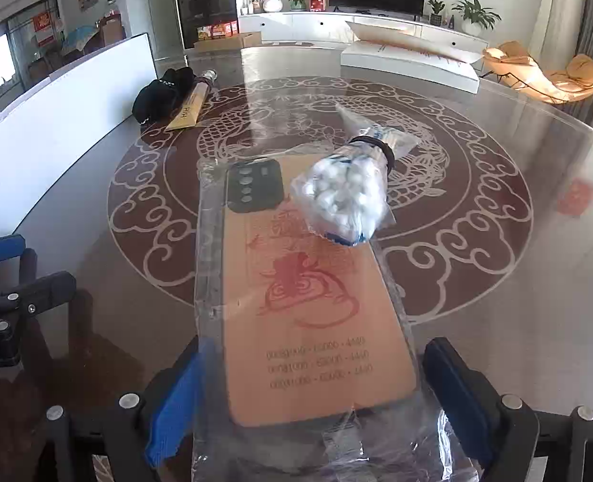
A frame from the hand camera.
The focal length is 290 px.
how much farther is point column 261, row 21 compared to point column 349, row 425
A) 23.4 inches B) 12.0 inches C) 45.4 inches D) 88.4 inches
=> D) 88.4 inches
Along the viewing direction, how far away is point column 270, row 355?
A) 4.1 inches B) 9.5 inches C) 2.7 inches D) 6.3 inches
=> A) 4.1 inches
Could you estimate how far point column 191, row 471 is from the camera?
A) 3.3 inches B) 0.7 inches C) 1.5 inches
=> A) 3.3 inches
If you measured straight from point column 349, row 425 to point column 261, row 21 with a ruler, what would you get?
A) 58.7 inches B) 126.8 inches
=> B) 126.8 inches
